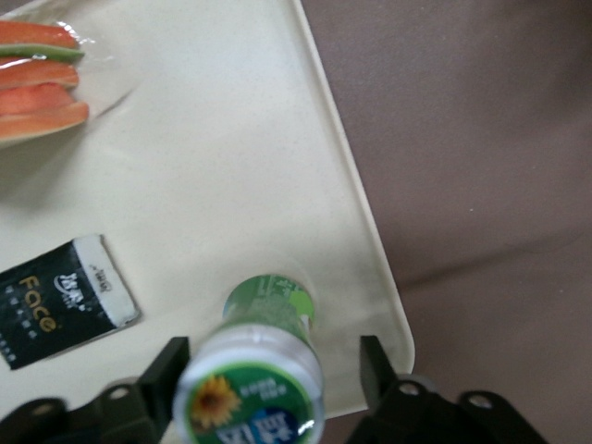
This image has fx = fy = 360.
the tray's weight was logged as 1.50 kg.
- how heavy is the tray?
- the tray weighs 1.50 kg.
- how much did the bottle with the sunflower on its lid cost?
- can't tell from the photo
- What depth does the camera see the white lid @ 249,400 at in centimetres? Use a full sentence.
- The photo places the white lid @ 249,400 at a depth of 11.9 centimeters.
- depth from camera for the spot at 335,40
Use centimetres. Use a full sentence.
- As far as I can tell, the spot at 335,40 is 18.5 centimeters from the camera.
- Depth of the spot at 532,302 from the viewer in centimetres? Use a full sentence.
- The camera is separated from the spot at 532,302 by 19.4 centimeters.
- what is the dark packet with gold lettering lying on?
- a cream-colored tray
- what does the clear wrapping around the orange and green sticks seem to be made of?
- thin clear plastic
